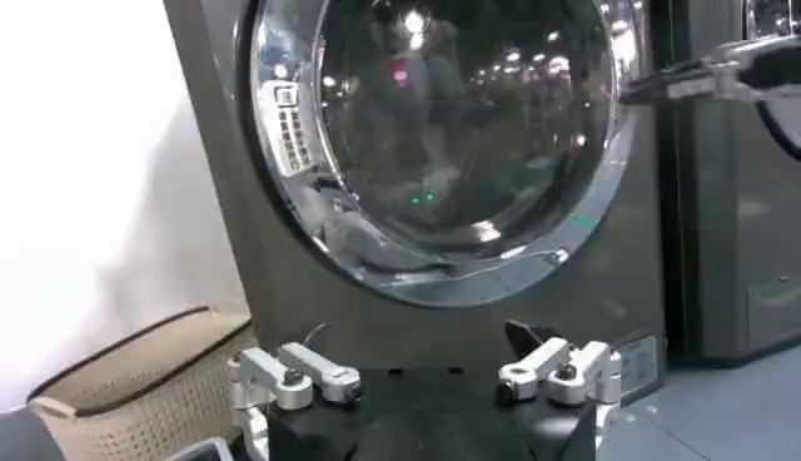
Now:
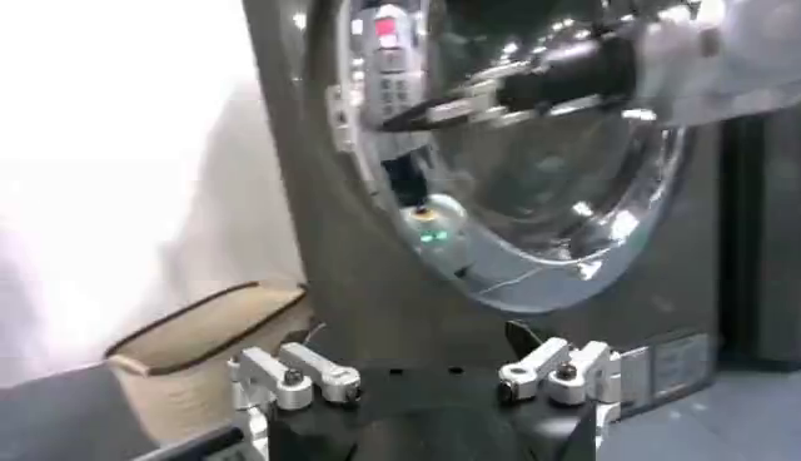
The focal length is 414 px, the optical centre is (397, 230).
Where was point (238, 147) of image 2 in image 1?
[184, 164]
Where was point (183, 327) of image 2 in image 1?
[121, 360]
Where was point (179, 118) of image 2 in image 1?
[118, 135]
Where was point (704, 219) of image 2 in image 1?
[647, 224]
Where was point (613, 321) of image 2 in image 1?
[565, 325]
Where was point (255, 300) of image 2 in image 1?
[203, 325]
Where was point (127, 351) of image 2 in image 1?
[54, 391]
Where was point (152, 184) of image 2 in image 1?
[88, 206]
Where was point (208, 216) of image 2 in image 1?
[152, 238]
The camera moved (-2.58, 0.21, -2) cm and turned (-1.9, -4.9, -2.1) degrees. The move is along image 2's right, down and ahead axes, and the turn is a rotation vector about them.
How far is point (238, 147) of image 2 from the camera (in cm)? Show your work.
Match in image 1: (184, 164)
Lens distortion: small
With the camera's turn undone = (184, 164) rotated by (1.9, 4.9, 2.1) degrees = (229, 146)
Shift in x = 229 - 238 = -9 px, too small to triangulate
Estimated depth ≈ 131.1 cm
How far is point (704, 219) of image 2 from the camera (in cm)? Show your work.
Match in image 1: (647, 224)
Lens distortion: small
With the camera's turn undone = (647, 224) rotated by (1.9, 4.9, 2.1) degrees = (699, 220)
Shift in x = 699 - 704 = -5 px, too small to triangulate
Estimated depth ≈ 66.9 cm
